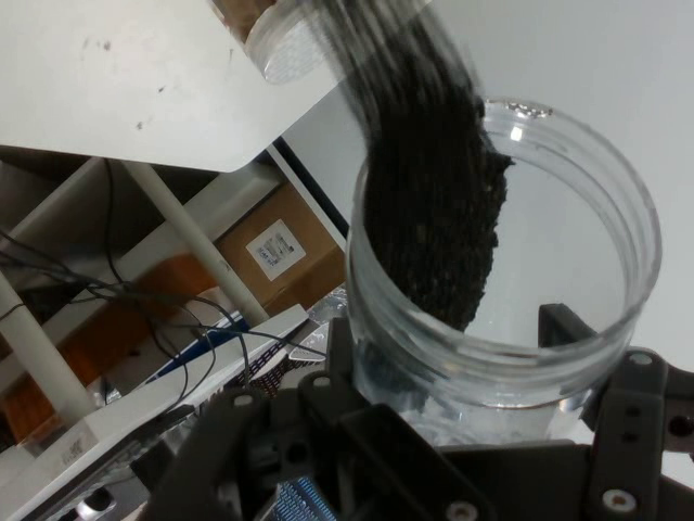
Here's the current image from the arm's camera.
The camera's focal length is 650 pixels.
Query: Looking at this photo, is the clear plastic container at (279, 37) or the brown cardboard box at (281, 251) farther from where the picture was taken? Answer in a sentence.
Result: Comparing how far the clear plastic container at (279, 37) and the brown cardboard box at (281, 251) are from the camera, the farther is the brown cardboard box.
